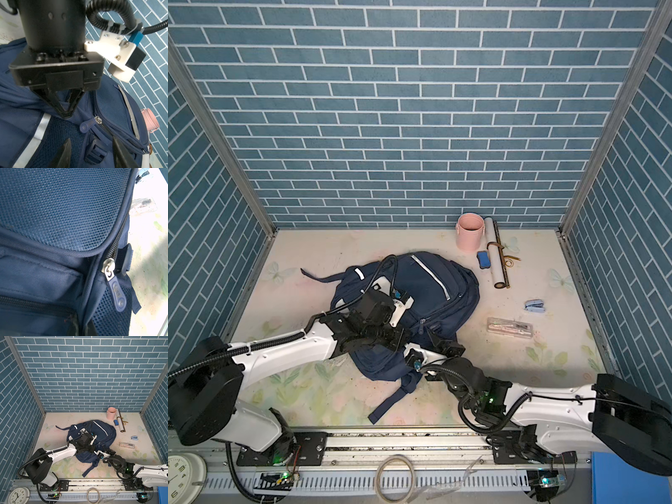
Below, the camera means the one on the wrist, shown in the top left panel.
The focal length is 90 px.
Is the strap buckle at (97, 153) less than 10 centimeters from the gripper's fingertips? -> Yes.
